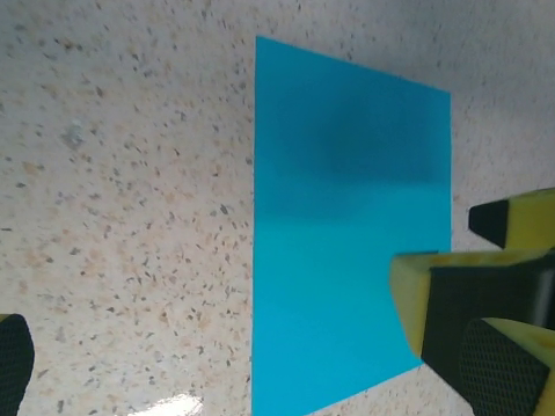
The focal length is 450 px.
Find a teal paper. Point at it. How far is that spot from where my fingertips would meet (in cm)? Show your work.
Where the fingertips would meet: at (244, 338), depth ≈ 9.3 cm
Teal paper: at (352, 144), depth ≈ 26.1 cm
Forward = object depth − fingertip depth = 26.1 − 9.3 = 16.8 cm
Right of the fingertips ≈ 6.5 cm
Down from the fingertips ≈ -5.1 cm
Straight-line distance = √(forward² + right² + down²) = √(16.8² + 6.5² + (-5.1)²) = 18.7 cm
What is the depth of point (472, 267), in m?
0.149
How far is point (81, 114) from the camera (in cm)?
16.4
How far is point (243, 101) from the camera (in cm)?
21.1
